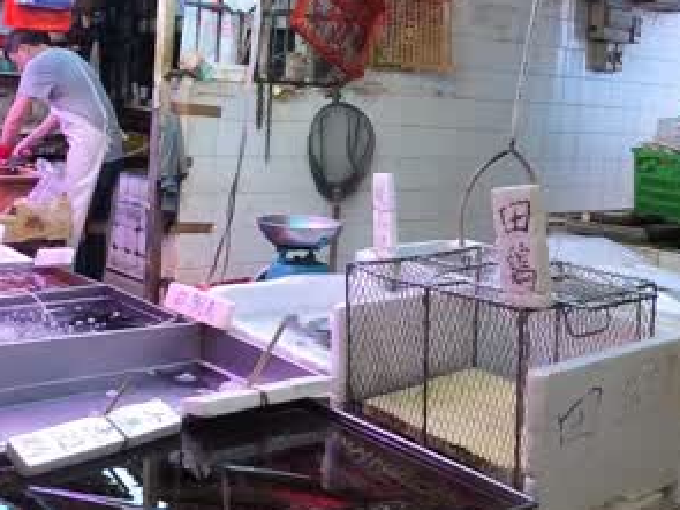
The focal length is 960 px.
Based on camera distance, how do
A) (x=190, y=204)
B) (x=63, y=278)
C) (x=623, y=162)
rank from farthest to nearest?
1. (x=623, y=162)
2. (x=190, y=204)
3. (x=63, y=278)

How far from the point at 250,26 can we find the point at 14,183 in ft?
5.57

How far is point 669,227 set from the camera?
192 inches

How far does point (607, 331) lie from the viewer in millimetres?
2171

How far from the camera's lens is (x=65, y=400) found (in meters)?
2.11

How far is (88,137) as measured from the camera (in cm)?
577

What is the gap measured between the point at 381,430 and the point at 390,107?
3.95 m

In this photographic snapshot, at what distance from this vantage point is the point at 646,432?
202 cm

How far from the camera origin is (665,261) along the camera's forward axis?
4.57 metres

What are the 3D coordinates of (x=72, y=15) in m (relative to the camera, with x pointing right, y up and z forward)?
(-1.80, 1.61, 6.30)

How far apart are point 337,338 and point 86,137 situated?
13.6 feet

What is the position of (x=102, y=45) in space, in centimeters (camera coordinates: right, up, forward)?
(-191, 168, 752)

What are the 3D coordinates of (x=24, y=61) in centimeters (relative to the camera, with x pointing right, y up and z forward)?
(-203, 124, 600)

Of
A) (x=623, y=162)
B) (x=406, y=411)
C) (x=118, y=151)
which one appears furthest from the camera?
(x=623, y=162)

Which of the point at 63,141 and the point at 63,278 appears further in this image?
the point at 63,141

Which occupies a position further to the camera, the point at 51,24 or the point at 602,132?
the point at 602,132

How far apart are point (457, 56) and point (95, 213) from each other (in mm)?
2538

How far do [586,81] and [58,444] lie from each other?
573cm

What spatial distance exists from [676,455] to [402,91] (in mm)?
3810

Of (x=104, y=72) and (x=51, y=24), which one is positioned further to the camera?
(x=104, y=72)

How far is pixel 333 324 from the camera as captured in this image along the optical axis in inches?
80.4

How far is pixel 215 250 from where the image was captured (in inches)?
203

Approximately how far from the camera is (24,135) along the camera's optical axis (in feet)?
22.2
